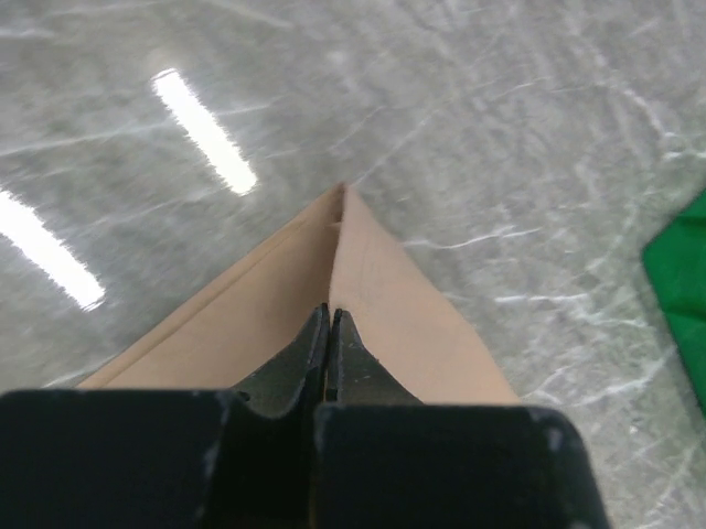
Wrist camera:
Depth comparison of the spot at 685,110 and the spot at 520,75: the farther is the spot at 685,110.
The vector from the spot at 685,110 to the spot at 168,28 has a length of 36cm.
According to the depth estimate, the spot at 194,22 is 20cm from the camera.
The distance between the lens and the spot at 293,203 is 23cm.
